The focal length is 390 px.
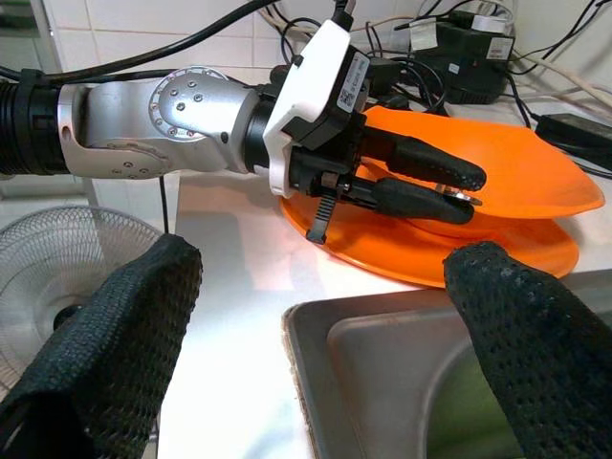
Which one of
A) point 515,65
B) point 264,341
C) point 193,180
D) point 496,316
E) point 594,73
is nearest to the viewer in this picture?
point 496,316

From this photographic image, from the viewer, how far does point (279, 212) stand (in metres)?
0.317

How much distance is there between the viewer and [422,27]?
637 mm

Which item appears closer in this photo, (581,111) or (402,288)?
(402,288)

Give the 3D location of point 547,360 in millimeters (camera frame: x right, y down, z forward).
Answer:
(42, 23, 66)

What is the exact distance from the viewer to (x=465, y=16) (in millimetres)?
623

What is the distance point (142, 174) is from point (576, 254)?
0.990ft

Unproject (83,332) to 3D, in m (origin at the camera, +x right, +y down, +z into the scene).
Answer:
(-0.036, 0.017, 0.061)

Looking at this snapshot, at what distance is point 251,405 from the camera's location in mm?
181

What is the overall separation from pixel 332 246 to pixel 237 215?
9.0cm

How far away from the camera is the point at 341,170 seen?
223 mm

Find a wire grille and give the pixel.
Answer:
[68, 258]

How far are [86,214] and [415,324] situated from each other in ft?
2.462

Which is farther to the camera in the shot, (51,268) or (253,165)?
(51,268)

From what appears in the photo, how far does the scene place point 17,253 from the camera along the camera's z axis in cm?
74.2

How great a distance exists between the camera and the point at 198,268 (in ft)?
0.321

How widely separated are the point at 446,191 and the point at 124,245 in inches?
28.49

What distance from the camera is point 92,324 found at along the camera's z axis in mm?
63
